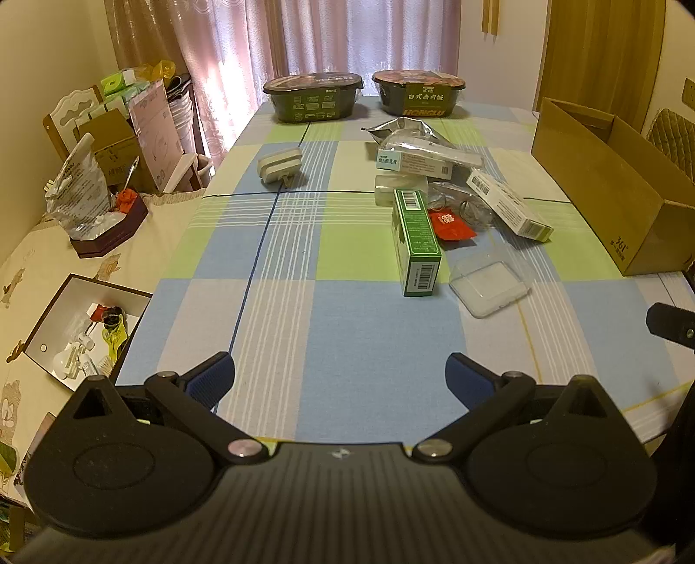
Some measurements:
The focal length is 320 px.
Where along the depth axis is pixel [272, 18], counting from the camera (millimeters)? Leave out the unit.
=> 1127
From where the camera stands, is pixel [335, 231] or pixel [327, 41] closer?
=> pixel [335, 231]
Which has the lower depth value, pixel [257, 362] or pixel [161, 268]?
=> pixel [257, 362]
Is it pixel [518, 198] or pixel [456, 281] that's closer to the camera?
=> pixel [456, 281]
